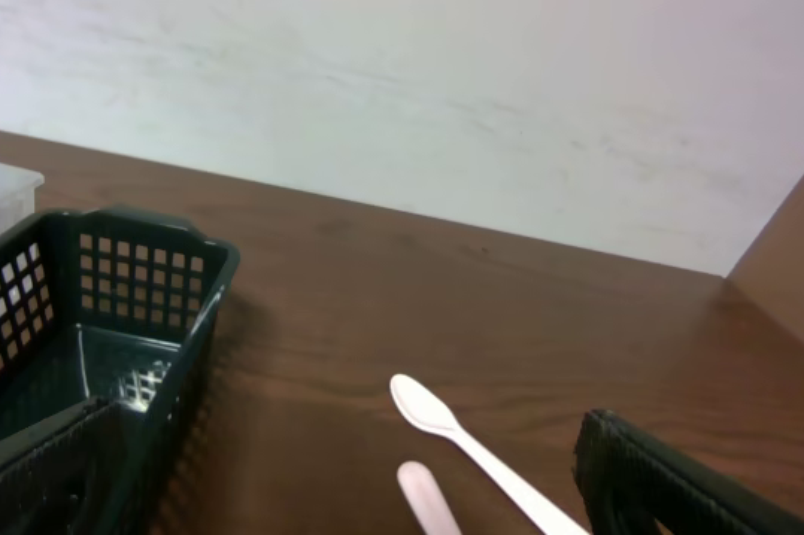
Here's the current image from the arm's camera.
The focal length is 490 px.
Prompt: If only the right half of the picture were kept, would the part of the basket at (63,324) be cropped out?
(A) no
(B) yes
Response: (B) yes

Prompt: Hit the basket at (63,324) sideways toward the farthest side edge of the frame. Which way is that, right or left?
(A) right
(B) left
Response: (A) right

Prompt: To place a caption next to the white spoon at (425,410) inside the gap between the white spoon at (425,410) and the gripper, should it sit to the right or left of the white spoon at (425,410)?
(A) right
(B) left
Response: (B) left

